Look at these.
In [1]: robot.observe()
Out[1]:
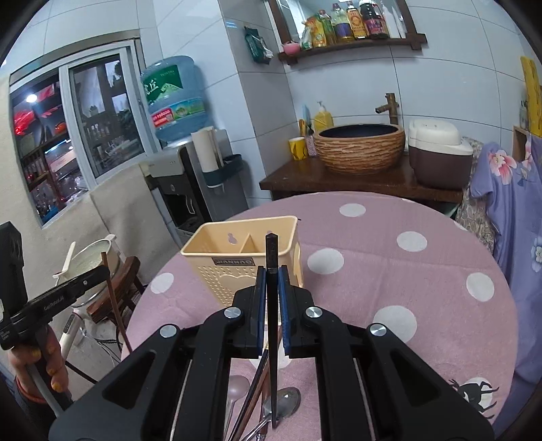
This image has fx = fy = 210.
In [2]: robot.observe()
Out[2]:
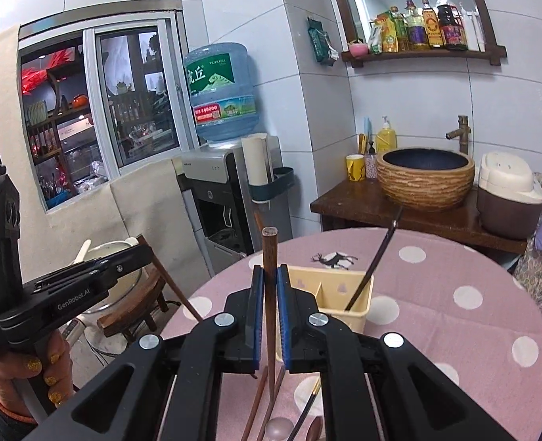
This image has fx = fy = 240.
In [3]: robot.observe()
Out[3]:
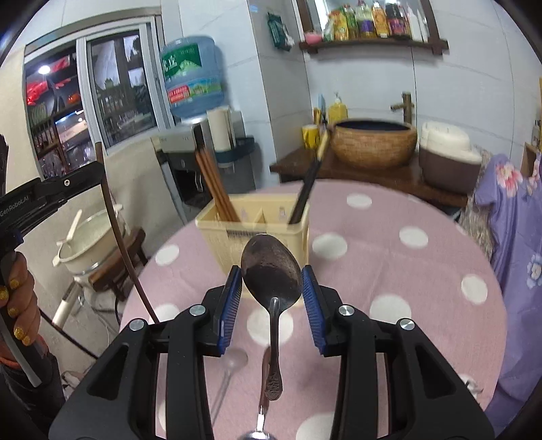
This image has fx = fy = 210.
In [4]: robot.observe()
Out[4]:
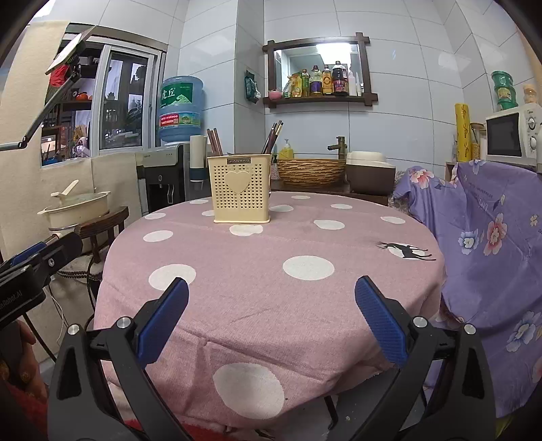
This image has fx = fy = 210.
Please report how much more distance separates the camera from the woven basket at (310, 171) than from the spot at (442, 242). Relative to the camera, the woven basket at (310, 171) is deeper than the spot at (442, 242) by 31.8 centimetres.
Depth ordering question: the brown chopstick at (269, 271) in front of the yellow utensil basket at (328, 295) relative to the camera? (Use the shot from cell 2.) Yes.
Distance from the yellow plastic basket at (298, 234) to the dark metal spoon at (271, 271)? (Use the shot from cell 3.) The real-world distance between the dark metal spoon at (271, 271) and the yellow plastic basket at (298, 234) is approximately 11.2 centimetres.
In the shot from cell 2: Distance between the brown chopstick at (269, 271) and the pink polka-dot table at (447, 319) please distance from the brown chopstick at (269, 271) to the pink polka-dot table at (447, 319) is roughly 41.1 centimetres
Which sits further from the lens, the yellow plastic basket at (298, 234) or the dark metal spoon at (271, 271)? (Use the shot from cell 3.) Between the dark metal spoon at (271, 271) and the yellow plastic basket at (298, 234), the one lying at greater depth is the yellow plastic basket.
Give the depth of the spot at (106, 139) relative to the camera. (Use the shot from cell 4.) The spot at (106, 139) lies at roughly 83.7 centimetres from the camera.
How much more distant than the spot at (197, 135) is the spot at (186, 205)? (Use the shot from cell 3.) The range offset of the spot at (186, 205) beyond the spot at (197, 135) is 31.3 centimetres.
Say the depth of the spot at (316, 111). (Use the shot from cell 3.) The camera sees the spot at (316, 111) at a depth of 99.4 centimetres.
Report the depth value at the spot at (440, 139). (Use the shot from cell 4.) Seen from the camera, the spot at (440, 139) lies at a depth of 94.2 centimetres.
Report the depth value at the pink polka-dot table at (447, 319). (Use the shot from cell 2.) The depth of the pink polka-dot table at (447, 319) is 32.7 centimetres.
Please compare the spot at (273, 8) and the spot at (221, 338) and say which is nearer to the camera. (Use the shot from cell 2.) Out of the spot at (273, 8) and the spot at (221, 338), closest to the camera is the spot at (221, 338).
